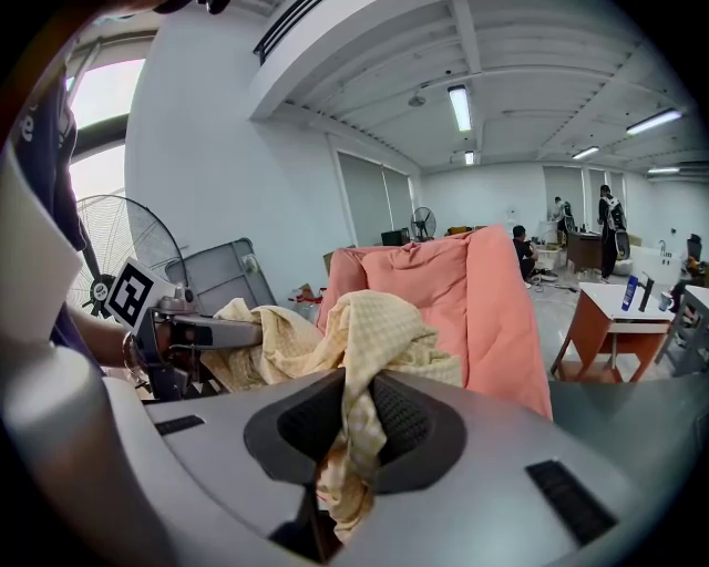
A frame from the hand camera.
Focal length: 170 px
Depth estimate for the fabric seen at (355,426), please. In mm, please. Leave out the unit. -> 89
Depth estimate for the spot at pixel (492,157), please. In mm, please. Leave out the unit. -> 3156
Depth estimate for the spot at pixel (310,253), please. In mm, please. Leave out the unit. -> 1881
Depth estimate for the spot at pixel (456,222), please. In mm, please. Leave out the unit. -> 4612
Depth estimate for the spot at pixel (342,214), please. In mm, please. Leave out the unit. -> 2292
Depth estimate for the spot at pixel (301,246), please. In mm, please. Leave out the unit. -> 1777
